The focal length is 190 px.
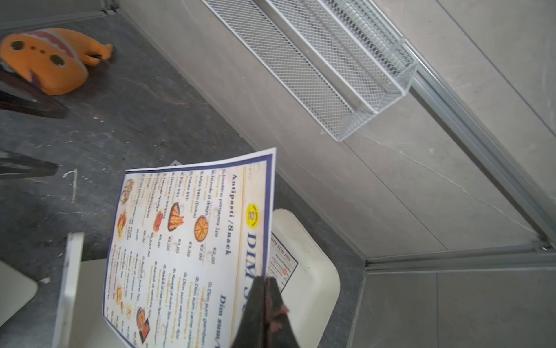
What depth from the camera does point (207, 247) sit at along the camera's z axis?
128mm

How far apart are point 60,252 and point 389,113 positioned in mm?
665

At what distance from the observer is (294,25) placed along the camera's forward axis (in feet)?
0.926

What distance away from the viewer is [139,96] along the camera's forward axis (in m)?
0.523

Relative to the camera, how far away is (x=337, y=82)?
16.12 inches

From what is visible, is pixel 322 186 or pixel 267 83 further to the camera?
pixel 322 186

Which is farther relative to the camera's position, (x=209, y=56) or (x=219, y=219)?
(x=209, y=56)

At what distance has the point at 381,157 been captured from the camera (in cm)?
45.5

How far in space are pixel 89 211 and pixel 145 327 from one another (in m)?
0.350

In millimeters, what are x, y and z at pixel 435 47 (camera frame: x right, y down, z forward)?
(263, -185, 305)

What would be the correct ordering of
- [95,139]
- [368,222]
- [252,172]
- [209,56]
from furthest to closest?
[368,222] → [209,56] → [95,139] → [252,172]

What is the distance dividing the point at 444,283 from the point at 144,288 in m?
0.680

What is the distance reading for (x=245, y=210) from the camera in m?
0.113

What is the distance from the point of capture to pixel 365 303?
623 mm

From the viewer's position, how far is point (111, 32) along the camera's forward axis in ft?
1.834

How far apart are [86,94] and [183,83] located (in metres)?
0.233

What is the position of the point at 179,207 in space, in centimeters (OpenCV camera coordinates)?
(-7.4, 2.5, 16.2)
